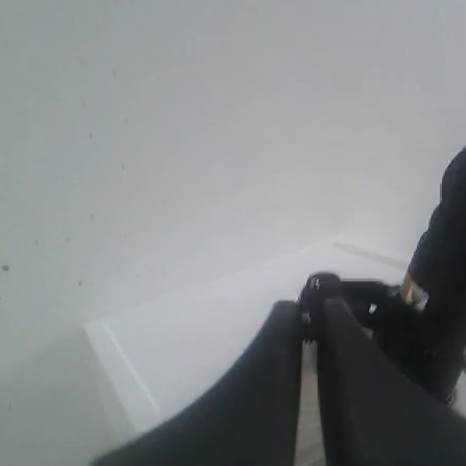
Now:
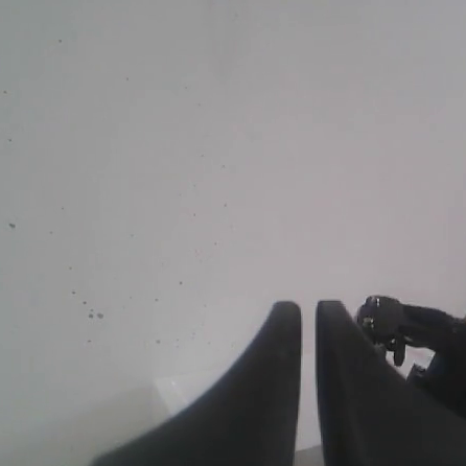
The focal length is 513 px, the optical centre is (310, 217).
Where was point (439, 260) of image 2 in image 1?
[372, 152]
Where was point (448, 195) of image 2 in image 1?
[376, 81]
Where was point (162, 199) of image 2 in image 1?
[46, 128]
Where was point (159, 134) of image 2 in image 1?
[23, 49]
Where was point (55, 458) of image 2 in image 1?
out of view
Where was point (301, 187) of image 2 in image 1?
[211, 93]
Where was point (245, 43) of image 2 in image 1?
out of view
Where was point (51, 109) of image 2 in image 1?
out of view
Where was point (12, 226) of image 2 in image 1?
out of view
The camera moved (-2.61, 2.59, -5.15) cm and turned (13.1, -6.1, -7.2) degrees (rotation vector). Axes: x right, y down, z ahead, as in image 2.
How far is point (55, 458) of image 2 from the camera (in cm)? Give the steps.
Match in image 1: out of view, so can't triangulate
Estimated depth ≈ 57.1 cm
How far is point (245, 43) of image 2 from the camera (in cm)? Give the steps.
Match in image 1: out of view, so can't triangulate
Estimated depth ≈ 61.5 cm
